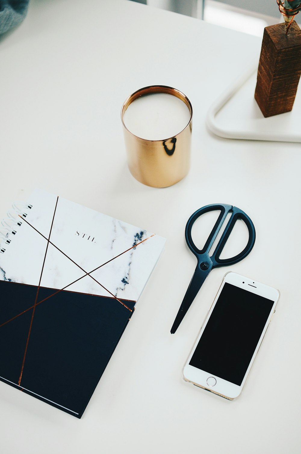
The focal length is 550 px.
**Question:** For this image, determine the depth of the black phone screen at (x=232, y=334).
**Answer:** 58.5 cm

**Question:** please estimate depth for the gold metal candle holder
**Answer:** 59.4 cm

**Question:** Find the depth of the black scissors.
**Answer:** 61.7 cm

